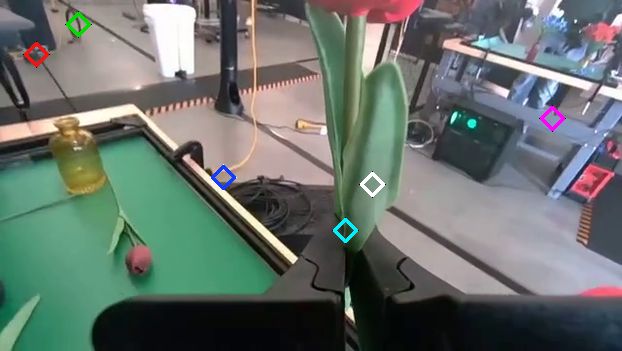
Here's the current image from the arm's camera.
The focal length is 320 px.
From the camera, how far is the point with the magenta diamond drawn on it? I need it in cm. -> 225 cm
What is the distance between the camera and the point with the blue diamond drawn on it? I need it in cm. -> 205 cm
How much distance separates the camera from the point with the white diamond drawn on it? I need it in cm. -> 9 cm
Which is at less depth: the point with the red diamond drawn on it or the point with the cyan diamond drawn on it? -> the point with the cyan diamond drawn on it
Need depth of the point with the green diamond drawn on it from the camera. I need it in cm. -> 388 cm
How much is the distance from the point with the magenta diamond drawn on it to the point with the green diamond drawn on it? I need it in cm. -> 517 cm
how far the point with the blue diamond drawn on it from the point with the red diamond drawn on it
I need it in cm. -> 263 cm
